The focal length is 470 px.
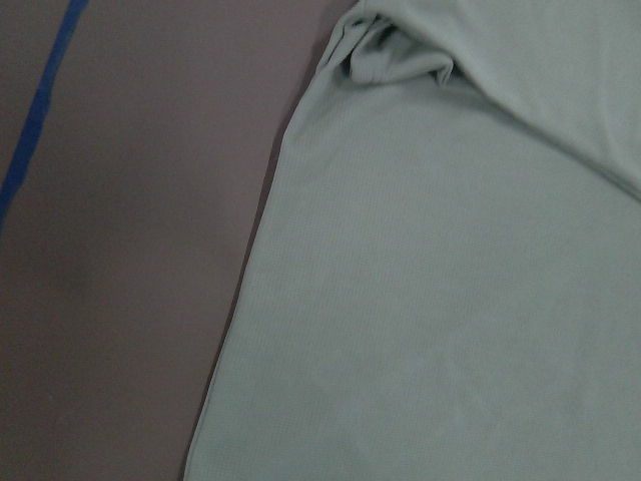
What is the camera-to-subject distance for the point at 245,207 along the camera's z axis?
0.977 feet

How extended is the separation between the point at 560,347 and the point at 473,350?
0.070 metres

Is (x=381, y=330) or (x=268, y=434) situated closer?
(x=268, y=434)

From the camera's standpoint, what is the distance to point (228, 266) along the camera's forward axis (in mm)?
293

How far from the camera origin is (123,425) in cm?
27.3

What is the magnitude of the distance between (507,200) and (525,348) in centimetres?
10.7

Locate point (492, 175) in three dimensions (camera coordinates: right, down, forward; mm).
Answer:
(124, -49, 337)

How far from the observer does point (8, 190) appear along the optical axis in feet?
0.877

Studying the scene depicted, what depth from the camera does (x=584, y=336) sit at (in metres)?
0.344

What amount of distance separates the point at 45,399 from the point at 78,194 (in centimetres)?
11.9

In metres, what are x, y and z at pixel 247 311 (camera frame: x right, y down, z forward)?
(-0.046, 0.043, 0.292)

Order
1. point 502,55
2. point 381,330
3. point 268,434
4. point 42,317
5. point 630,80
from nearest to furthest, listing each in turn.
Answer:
point 42,317 → point 268,434 → point 381,330 → point 502,55 → point 630,80

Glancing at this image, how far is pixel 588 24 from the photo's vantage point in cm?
36.6

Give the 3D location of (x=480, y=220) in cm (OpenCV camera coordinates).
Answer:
(11.4, -1.6, 33.2)

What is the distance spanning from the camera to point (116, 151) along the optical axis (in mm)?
282

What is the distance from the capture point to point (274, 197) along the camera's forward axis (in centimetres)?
29.9

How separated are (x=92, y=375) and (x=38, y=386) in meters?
0.029

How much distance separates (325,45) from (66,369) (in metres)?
0.260

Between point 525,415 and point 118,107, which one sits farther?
point 525,415

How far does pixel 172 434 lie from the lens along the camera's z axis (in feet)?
0.913

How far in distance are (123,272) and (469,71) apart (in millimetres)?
260

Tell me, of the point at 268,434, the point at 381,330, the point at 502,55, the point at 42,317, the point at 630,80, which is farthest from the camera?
the point at 630,80

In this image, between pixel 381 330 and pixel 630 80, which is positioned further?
pixel 630 80
